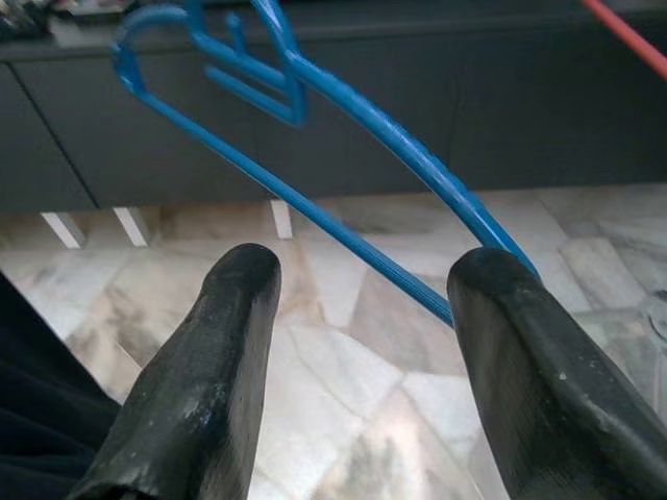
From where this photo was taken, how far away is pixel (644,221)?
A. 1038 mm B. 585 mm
A
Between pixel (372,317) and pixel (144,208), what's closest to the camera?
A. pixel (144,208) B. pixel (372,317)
B
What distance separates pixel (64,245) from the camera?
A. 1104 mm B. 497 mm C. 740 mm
A
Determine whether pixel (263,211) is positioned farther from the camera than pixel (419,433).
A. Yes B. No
A
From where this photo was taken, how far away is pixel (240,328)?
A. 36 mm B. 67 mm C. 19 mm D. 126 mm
B
